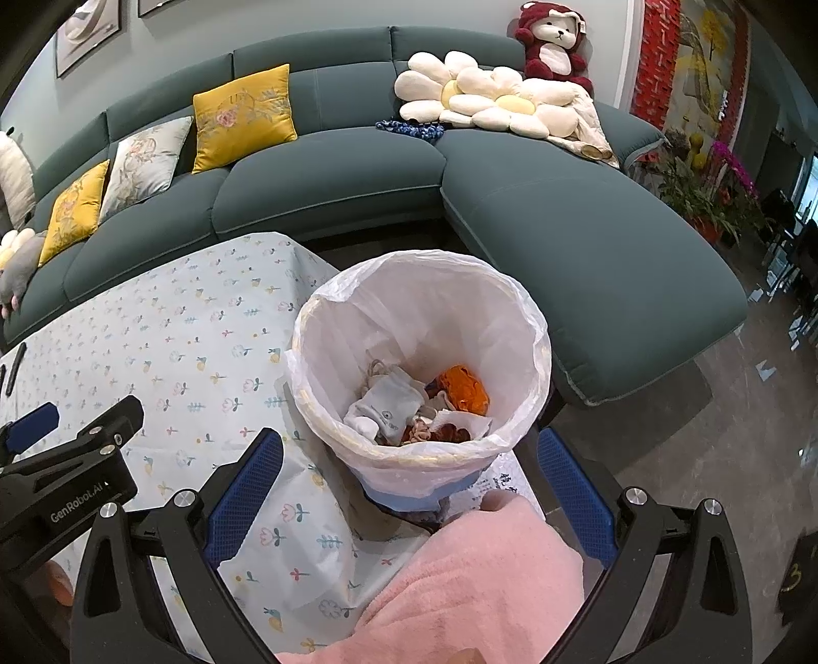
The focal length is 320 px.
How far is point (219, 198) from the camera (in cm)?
74.0
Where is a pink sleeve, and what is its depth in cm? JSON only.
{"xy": [476, 577], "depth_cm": 14.8}
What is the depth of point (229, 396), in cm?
28.4
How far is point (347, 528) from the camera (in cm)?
23.8
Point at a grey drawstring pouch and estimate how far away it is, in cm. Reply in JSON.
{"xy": [391, 406], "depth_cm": 42.0}
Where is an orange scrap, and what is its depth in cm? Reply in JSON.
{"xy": [463, 391], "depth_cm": 45.0}
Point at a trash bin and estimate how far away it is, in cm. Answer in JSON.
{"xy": [425, 460], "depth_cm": 22.5}
